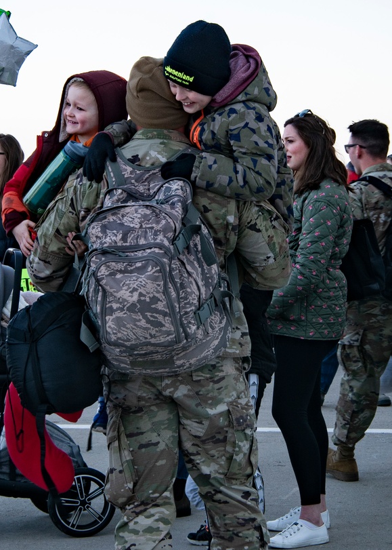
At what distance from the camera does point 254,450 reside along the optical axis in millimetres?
3129

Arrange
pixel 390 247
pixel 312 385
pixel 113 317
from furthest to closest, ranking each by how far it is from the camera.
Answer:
1. pixel 390 247
2. pixel 312 385
3. pixel 113 317

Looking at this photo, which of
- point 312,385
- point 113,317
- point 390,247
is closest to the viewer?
point 113,317

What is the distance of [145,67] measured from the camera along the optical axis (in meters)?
3.10

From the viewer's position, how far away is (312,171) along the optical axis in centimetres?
459

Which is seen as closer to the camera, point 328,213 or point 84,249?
point 84,249

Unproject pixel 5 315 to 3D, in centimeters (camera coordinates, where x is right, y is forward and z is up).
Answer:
(-90, 450, -19)

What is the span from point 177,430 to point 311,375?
1.48 m

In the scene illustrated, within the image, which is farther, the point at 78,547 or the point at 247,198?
the point at 78,547

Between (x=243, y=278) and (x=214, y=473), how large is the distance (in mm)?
697

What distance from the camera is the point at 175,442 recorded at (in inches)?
121

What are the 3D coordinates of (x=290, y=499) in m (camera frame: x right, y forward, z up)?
(0.52, 5.29, -1.23)

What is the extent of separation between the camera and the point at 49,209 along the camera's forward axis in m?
3.23

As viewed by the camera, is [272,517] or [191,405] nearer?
[191,405]

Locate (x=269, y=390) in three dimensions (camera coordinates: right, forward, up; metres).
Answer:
(0.66, 8.70, -1.05)

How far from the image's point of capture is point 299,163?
4.61 metres

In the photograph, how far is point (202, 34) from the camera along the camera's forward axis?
2957mm

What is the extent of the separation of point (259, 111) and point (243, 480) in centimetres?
118

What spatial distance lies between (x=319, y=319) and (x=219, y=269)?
55.9 inches

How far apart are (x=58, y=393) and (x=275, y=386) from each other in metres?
1.58

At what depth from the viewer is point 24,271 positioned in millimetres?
7358

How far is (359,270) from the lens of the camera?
499cm

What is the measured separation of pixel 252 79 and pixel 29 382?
1.22 m
